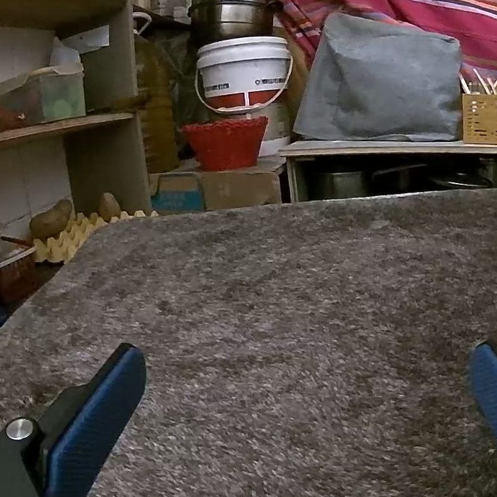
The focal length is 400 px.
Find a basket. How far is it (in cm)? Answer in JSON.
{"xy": [228, 144], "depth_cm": 96.4}
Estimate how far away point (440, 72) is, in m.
0.940
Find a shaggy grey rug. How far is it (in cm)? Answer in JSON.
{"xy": [307, 462], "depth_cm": 18.2}
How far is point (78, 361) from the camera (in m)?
0.268
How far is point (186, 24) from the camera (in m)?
1.158
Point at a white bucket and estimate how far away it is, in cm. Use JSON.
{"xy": [246, 74], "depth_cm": 109.2}
